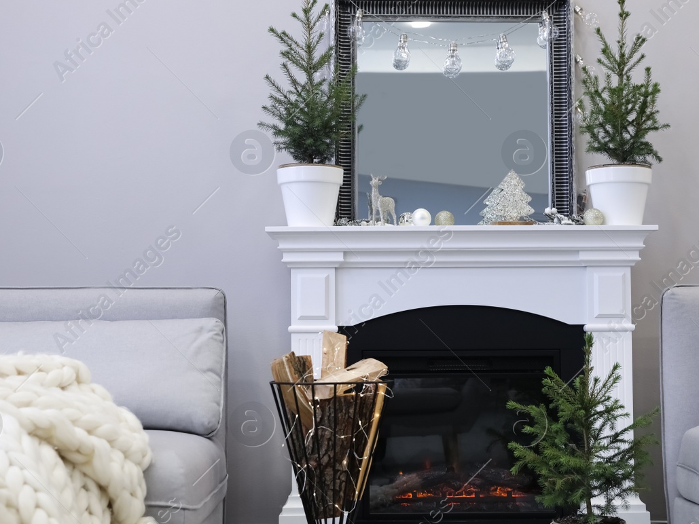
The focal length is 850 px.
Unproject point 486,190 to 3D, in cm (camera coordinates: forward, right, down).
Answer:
(289, 47, -24)

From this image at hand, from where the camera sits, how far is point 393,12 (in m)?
2.97

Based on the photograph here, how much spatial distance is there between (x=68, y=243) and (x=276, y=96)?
0.88 metres

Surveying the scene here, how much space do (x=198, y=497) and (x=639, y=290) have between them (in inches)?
67.5

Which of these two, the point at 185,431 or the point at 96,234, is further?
the point at 96,234

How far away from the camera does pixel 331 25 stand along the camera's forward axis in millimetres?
2971

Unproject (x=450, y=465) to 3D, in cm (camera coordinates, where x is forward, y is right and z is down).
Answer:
(268, 32, 65)

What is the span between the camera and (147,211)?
2.99m

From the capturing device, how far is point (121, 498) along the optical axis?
1.61 meters

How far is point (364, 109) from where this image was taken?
293cm

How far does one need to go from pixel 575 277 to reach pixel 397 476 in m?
0.84

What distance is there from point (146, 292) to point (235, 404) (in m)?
0.53

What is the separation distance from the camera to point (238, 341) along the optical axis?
2.94m

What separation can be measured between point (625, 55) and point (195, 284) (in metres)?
1.64

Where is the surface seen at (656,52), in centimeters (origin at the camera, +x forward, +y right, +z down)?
(297, 108, -74)

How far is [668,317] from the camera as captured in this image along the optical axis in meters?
2.52

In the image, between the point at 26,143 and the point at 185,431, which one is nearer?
the point at 185,431

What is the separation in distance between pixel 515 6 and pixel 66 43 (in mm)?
1567

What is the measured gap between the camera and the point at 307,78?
9.01 feet

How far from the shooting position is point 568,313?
8.63ft
